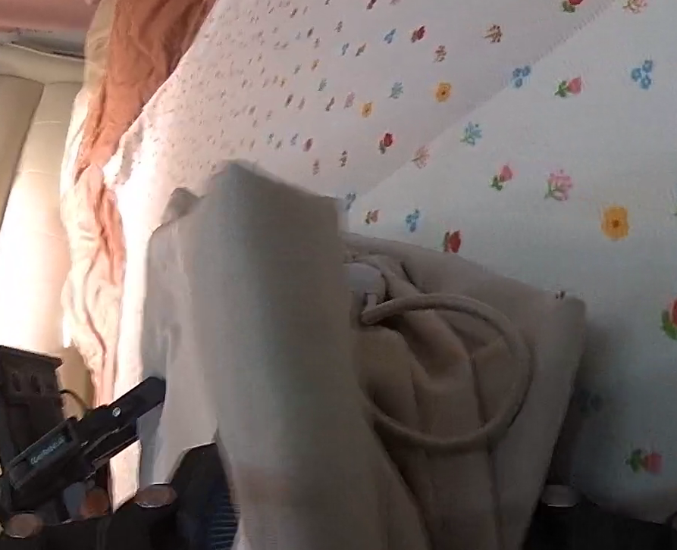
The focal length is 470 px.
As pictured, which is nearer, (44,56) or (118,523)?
(118,523)

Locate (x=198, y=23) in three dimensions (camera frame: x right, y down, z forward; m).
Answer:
(-0.198, -0.353, 0.579)

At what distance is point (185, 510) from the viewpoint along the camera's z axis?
0.254 ft

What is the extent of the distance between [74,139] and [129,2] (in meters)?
0.92

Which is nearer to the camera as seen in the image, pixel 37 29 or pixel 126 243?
pixel 126 243

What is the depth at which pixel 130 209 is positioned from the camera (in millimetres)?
803

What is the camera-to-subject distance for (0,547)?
0.06 metres

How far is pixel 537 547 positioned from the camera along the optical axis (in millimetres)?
73

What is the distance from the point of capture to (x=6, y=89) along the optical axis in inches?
54.77

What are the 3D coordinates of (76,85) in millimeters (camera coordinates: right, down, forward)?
(-997, -728, 1501)

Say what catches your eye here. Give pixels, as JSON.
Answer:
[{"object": "looped beige drawstring", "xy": [459, 367]}]

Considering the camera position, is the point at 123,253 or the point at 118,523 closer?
the point at 118,523

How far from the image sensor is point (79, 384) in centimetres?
122.1

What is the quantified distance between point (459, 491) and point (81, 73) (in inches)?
75.99

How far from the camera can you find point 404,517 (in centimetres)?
8.0

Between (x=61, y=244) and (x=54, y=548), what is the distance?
4.836ft

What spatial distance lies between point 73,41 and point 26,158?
1.699ft

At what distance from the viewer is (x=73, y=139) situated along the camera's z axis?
4.465 ft
